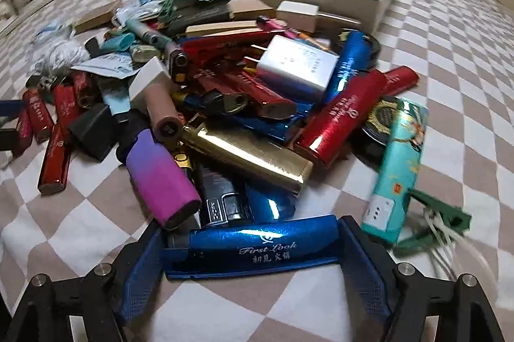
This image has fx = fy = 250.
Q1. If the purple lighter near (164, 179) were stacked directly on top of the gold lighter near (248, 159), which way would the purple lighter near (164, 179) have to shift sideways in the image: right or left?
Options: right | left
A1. right

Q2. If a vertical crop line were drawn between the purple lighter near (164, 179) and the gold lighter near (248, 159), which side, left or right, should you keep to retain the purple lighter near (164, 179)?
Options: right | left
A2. left

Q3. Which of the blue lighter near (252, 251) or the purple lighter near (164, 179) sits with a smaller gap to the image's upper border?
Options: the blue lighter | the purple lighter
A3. the purple lighter

